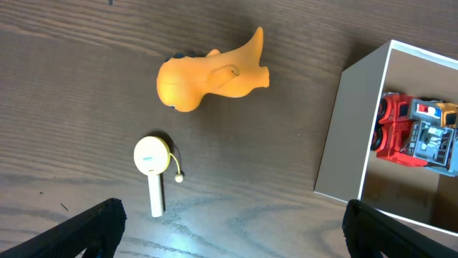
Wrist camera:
Operator: Left/right offset of the orange toy with respect to the end effector (cm)? Count right as positive.
Robot: -0.5
Operator: So how far away from us is the orange toy in this picture (cm)?
Robot: 25.8
Operator: How big a vertical shift, in the gripper's frame, aims the gripper at the orange toy (cm)? Count down as positive.
Robot: -1.3
